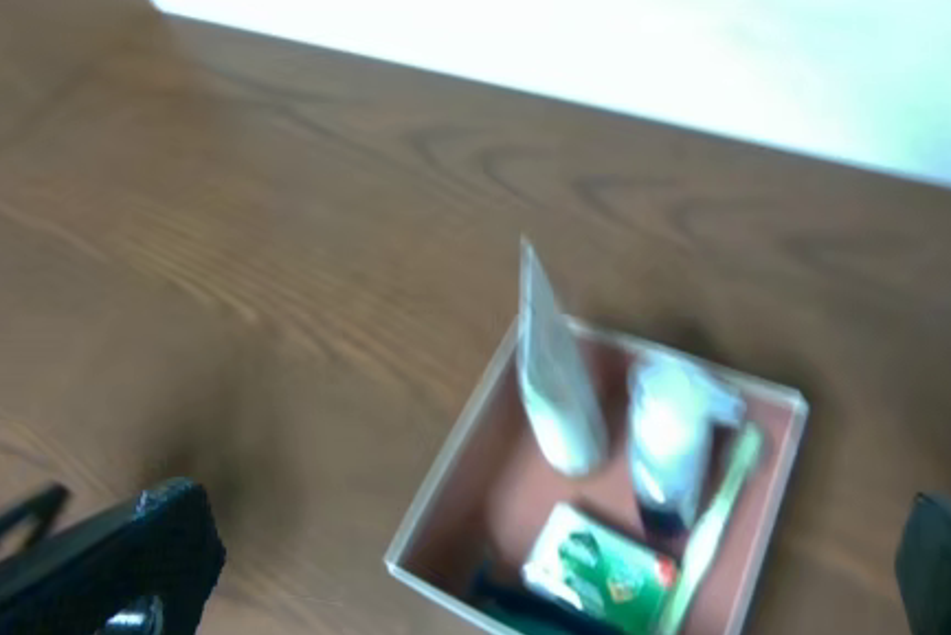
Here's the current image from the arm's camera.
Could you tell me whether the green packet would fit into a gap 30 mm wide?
No
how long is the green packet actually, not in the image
Approximately 89 mm
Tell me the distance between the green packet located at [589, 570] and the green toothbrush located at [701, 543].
Approximately 75 mm
